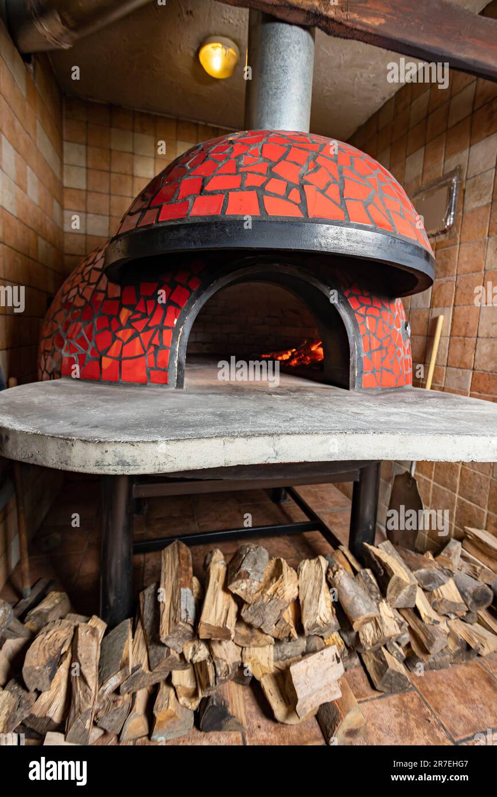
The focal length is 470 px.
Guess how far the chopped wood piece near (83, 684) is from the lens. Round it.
around 1.3 m
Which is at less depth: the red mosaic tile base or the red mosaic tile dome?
the red mosaic tile dome
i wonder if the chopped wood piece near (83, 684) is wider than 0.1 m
no
